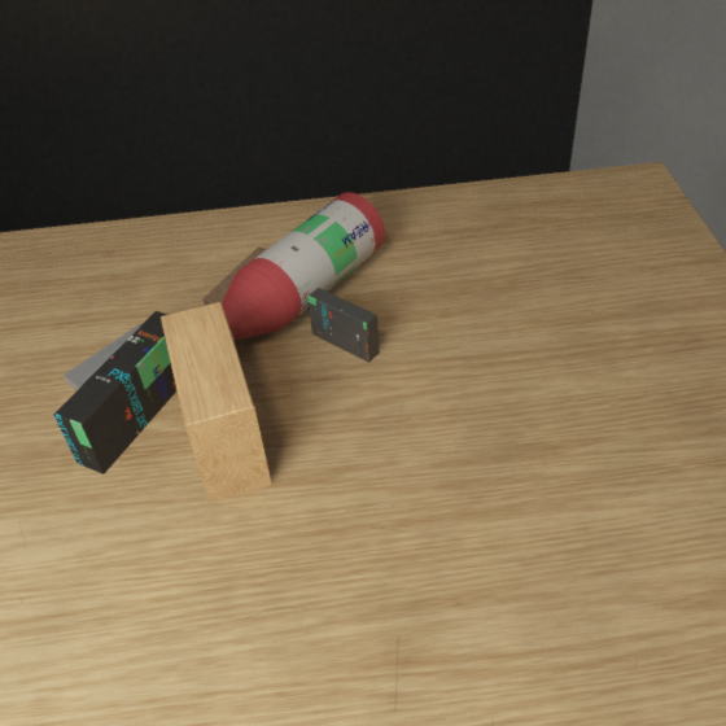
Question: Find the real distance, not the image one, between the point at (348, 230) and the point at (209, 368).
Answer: 21.2 centimetres

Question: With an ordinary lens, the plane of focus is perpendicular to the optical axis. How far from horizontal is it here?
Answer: 45°

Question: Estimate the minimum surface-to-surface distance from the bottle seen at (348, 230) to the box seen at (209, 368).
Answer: 0.9 centimetres

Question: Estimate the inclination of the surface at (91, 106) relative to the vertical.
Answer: 0°

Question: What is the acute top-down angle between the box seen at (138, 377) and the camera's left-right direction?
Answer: 64°

